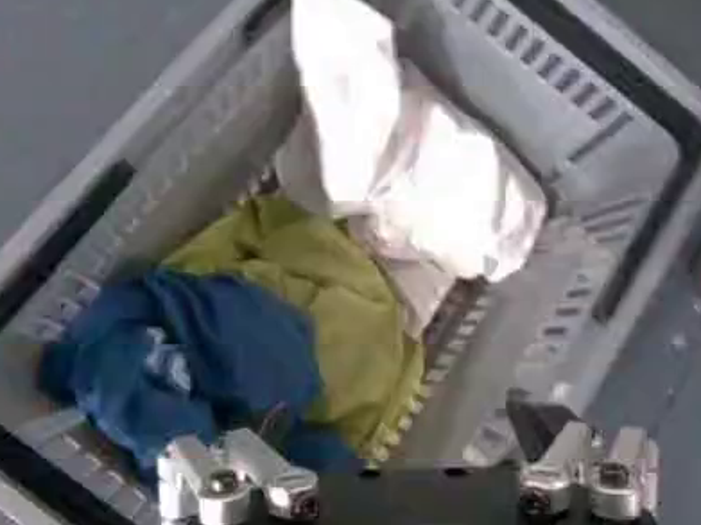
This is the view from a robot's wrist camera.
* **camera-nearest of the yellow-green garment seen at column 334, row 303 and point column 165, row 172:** point column 165, row 172
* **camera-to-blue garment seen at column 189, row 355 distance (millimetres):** 383
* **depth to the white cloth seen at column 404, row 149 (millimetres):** 448
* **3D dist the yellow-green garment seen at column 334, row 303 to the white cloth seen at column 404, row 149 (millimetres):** 131
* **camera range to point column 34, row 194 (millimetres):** 506
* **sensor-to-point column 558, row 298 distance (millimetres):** 417
